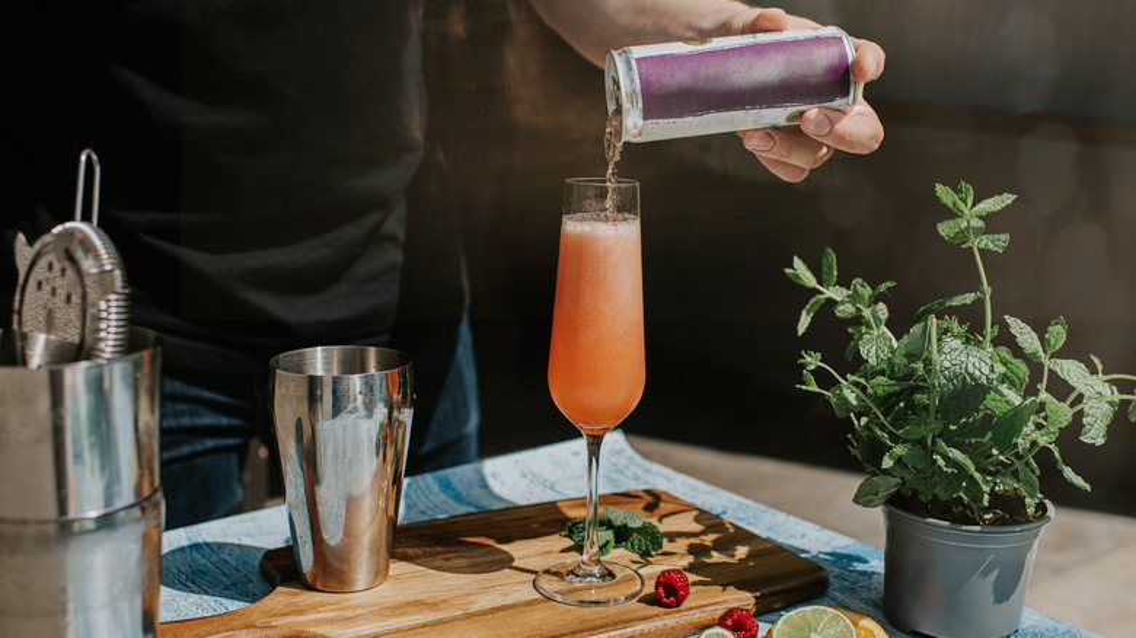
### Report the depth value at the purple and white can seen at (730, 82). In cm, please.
80.9

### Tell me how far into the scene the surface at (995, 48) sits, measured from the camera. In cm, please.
115.7

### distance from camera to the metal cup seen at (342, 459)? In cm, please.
81.5

